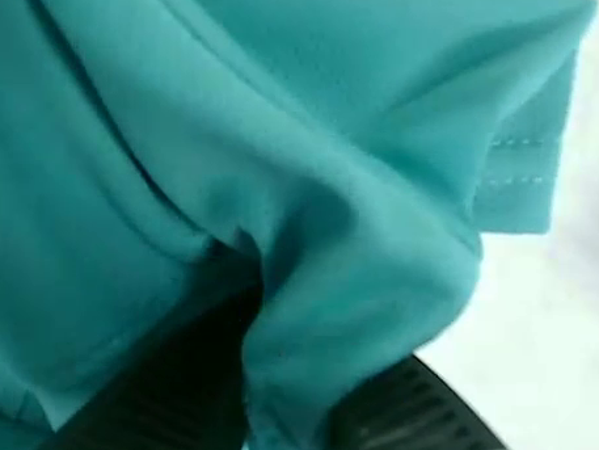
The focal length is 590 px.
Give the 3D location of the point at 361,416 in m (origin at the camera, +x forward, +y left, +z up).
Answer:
(0.093, -0.010, -0.030)

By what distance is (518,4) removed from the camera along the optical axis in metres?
0.089

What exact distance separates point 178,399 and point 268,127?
4.5 centimetres

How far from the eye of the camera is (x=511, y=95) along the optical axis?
0.302 ft

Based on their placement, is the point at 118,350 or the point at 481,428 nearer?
the point at 481,428

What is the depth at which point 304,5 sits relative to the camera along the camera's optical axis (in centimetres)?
9.1

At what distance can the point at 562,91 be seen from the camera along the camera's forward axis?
0.312ft

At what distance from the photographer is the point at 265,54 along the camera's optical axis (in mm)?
95

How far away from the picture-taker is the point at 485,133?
3.73 inches

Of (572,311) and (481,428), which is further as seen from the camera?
(572,311)

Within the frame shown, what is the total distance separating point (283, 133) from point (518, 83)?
0.124 feet

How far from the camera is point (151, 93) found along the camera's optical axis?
0.095 meters

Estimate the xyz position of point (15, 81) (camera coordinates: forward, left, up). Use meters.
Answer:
(0.101, 0.048, 0.024)

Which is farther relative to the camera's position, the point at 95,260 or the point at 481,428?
the point at 95,260

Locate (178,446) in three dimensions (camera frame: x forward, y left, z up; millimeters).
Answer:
(86, 17, -32)

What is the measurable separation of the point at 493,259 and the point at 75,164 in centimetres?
7.8

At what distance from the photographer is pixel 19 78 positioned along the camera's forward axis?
10.0cm

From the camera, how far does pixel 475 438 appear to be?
8.6 cm

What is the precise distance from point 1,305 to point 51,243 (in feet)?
0.058

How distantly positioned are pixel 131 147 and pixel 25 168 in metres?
0.020
